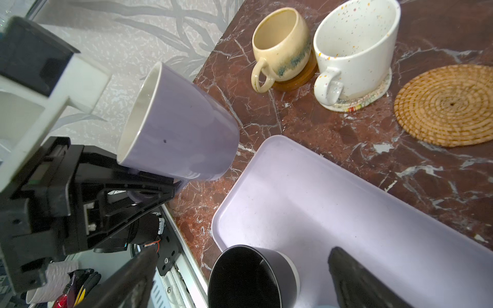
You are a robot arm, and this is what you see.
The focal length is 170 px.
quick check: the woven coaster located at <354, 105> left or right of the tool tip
Right, judging by the image.

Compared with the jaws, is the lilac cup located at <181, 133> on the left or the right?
I'd say left.

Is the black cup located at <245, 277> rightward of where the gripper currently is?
yes

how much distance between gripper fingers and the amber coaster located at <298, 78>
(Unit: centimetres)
Approximately 33.5 cm.

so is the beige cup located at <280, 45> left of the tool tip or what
no

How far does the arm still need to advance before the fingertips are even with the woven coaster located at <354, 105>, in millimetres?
Still 215 mm.

